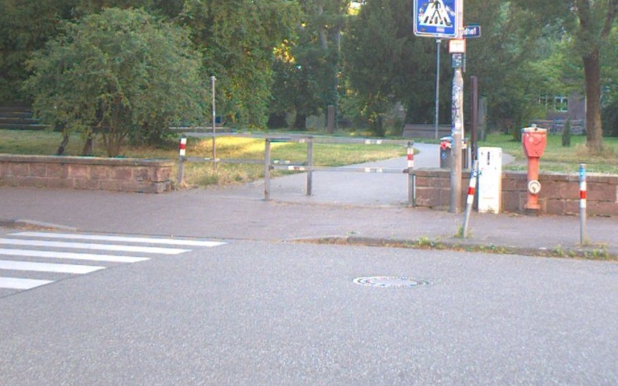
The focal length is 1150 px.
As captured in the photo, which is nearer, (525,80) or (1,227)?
(1,227)

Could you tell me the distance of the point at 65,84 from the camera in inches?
843

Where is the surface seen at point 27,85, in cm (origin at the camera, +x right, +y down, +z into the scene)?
(-554, -202, 2266)

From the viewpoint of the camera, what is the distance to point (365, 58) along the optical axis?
60630 millimetres

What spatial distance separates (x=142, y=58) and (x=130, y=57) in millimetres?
321

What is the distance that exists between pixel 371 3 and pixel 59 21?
39788mm

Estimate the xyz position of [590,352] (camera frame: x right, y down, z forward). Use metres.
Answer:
(1.78, 0.96, 7.34)

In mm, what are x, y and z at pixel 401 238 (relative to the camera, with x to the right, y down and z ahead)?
(1153, 543, 14480)

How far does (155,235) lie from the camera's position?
14546mm

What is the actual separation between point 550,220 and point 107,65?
878 centimetres

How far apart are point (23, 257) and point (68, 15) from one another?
12.6m

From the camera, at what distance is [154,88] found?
20.9 m

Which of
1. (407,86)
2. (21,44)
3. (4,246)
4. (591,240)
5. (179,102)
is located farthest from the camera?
(407,86)

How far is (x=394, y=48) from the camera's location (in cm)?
5892

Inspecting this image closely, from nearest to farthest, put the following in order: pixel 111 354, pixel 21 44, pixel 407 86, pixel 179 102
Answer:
1. pixel 111 354
2. pixel 179 102
3. pixel 21 44
4. pixel 407 86

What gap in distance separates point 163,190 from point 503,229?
21.4ft

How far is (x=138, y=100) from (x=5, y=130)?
16030mm

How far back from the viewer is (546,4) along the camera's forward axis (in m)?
32.4

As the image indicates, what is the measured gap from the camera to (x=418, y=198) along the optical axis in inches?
710

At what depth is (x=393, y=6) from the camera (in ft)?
197

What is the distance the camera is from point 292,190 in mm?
19429

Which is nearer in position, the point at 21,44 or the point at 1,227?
the point at 1,227

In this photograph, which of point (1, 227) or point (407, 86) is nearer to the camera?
point (1, 227)
